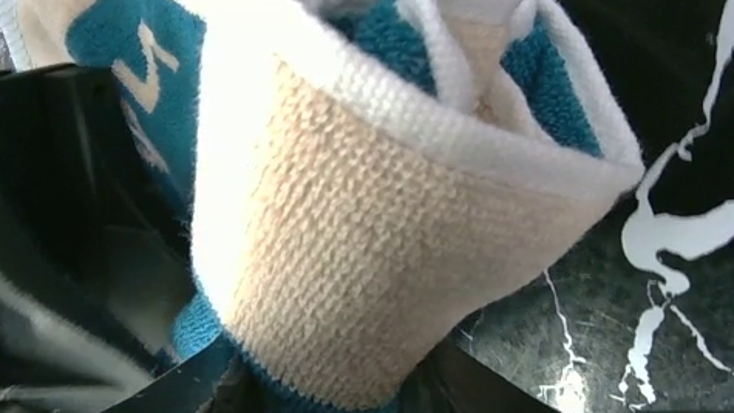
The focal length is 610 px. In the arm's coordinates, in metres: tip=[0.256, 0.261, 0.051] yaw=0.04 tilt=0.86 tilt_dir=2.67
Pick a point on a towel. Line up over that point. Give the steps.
Towel: pixel (382, 130)
Going straight down, the gripper lands at: (432, 251)
Error right in the image ≈ 0.041 m, ignoring height (the point only appears left of the landing spot because of the viewpoint)
Error up in the image ≈ 0.062 m
Image right, in the arm's axes = (cos(yaw), sin(yaw)) = (cos(0.04), sin(0.04)) = (0.999, 0.040)
Image up, in the arm's axes = (-sin(yaw), cos(yaw)) = (-0.040, 0.999)
Move = error right × image right + error up × image up = 0.041 × (0.999, 0.040) + 0.062 × (-0.040, 0.999) = (0.038, 0.064) m
Goal = tip + move = (0.256, 0.261) + (0.038, 0.064) = (0.294, 0.325) m
Distance to move = √(0.038² + 0.064²) = 0.074 m
Lined up before the move (within 0.02 m)? 0.074 ≥ 0.02, so no
